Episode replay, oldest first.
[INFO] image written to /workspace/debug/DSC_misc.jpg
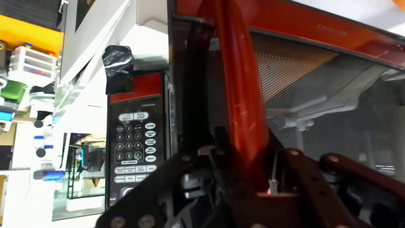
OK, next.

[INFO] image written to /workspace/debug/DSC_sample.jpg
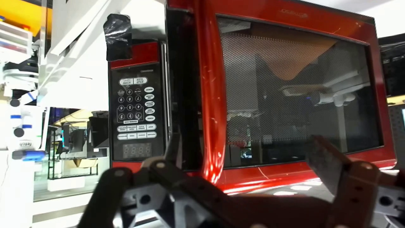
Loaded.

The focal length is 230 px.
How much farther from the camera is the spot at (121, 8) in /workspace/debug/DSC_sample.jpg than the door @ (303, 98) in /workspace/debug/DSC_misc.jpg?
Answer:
0.146 metres
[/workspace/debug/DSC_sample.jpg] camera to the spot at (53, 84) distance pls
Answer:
about 0.766 metres
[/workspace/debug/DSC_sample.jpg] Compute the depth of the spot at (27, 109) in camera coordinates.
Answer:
about 2.814 metres
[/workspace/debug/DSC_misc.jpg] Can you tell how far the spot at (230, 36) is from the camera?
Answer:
about 0.164 metres
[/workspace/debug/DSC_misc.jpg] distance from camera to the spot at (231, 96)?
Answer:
about 0.152 metres
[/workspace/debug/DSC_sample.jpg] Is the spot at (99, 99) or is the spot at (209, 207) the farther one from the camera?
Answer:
the spot at (99, 99)
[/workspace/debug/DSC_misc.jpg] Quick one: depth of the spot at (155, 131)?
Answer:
about 0.387 metres
